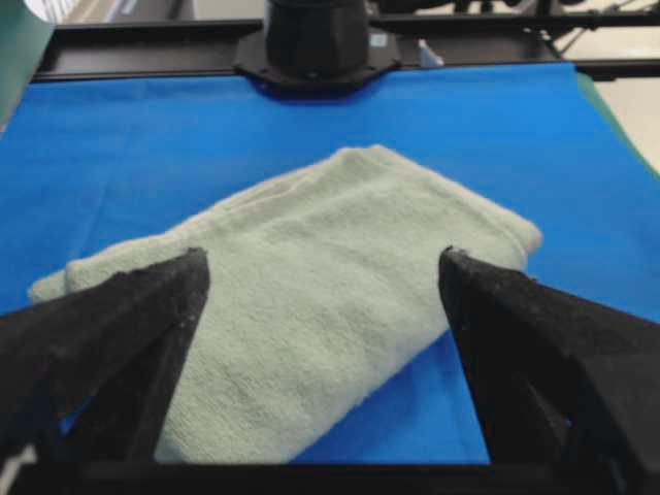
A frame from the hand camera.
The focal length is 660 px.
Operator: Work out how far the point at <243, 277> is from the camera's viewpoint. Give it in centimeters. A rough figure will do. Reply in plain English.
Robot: The point at <243, 277> is at a depth of 44 centimeters.
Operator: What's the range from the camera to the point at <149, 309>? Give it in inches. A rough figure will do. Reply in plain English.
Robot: From where the picture was taken, the point at <149, 309> is about 5 inches away.
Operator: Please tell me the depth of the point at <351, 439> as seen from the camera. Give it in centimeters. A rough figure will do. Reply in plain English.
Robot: The point at <351, 439> has a depth from the camera of 41 centimeters.
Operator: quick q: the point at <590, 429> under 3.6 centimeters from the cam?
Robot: No
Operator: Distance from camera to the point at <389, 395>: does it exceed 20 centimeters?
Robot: Yes
